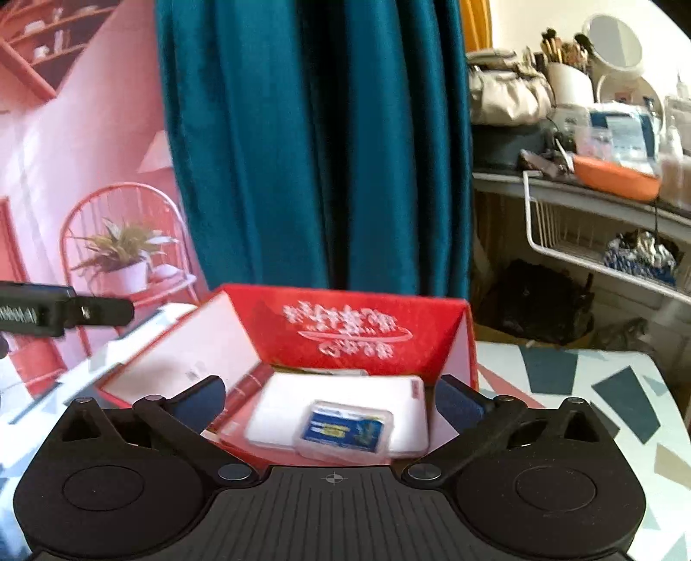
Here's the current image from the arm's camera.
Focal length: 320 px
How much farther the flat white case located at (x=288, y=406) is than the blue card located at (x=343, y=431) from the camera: 6.7 cm.
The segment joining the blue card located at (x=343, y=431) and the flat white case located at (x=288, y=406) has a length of 8.7 cm.
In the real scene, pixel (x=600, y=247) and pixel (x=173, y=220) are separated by 106.0 cm, point to point.
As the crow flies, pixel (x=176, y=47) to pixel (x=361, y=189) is 37.2 cm.
